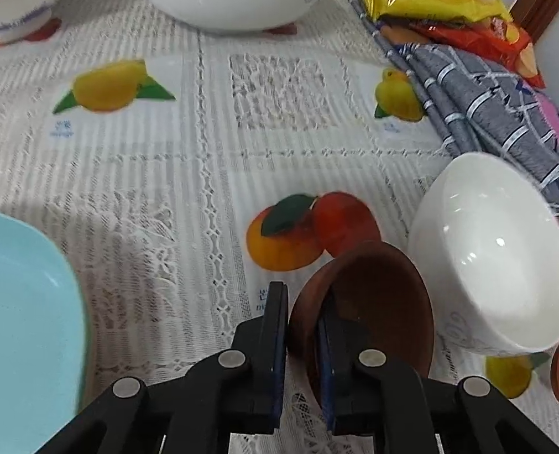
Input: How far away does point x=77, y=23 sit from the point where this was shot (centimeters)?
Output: 24.2 centimetres
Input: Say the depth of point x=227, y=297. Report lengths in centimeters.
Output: 16.7 centimetres
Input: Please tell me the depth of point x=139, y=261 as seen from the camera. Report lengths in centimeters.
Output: 16.3 centimetres
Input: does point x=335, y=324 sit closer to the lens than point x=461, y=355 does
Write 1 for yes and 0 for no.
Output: 1
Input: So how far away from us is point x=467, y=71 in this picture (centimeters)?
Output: 27.3 centimetres
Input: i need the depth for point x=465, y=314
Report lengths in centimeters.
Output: 13.0 centimetres
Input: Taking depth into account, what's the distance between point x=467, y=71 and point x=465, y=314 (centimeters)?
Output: 26.1 centimetres
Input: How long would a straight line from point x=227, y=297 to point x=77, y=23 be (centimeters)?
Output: 29.4 centimetres
